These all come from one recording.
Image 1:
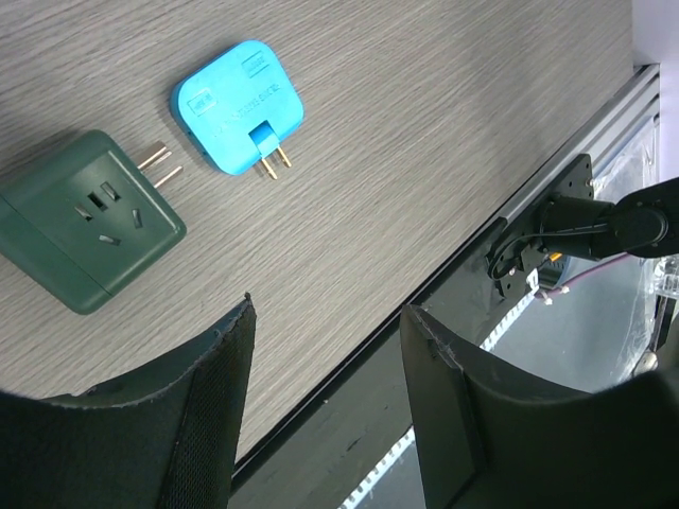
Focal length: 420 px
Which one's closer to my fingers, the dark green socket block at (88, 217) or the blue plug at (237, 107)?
dark green socket block

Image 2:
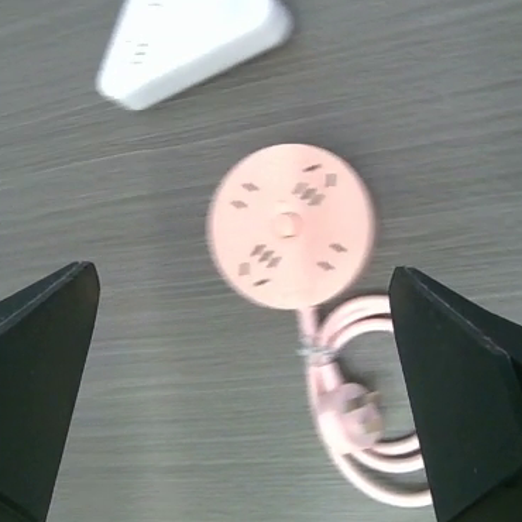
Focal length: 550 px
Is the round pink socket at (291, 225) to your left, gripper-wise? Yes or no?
no

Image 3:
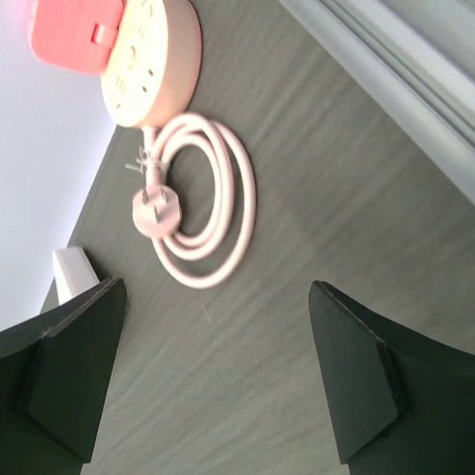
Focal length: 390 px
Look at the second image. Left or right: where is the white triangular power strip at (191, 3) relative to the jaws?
left

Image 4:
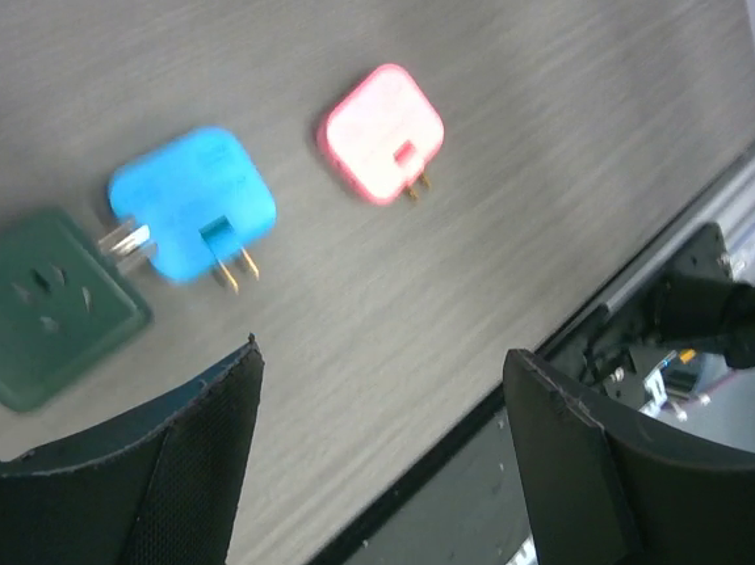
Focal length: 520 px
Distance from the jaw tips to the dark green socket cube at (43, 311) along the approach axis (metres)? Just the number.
0.03

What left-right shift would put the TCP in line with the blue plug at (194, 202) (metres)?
left by 0.09

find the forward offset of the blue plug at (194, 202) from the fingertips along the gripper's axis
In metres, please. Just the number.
0.10

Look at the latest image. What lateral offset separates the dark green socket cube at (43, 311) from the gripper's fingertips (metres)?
left by 0.12

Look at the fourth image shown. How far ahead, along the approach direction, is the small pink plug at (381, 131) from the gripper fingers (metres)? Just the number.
0.17

